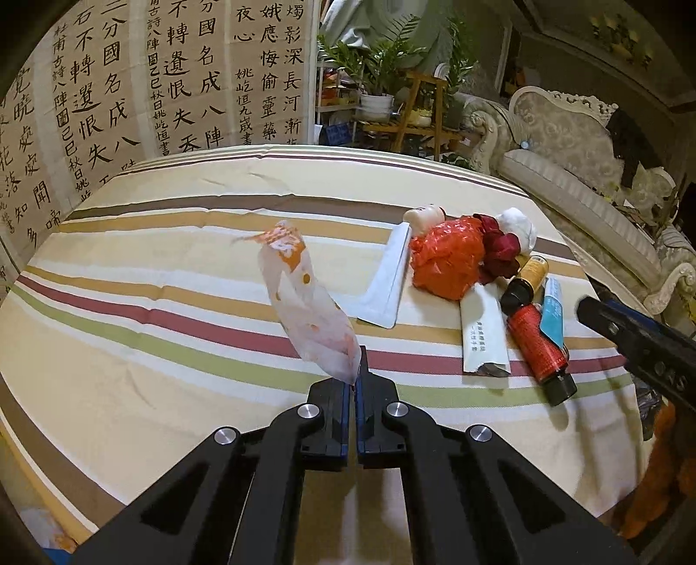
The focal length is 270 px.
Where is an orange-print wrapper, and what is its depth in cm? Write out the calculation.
Pixel: (320, 332)
Opposite edges: (280, 322), (329, 294)
Apparent size = √((329 - 280)² + (322 - 294)²) = 56 px
Real size ≈ 2.3 cm
Distance from the camera = focal length × real size / apparent size = 270 × 2.3 / 56 = 11.1 cm
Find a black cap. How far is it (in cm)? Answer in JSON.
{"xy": [518, 295], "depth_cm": 16.3}
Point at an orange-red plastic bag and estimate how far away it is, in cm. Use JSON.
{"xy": [446, 257], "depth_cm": 15.9}
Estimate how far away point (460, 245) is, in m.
0.155
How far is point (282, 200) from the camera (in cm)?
25.0
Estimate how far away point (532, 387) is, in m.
0.134
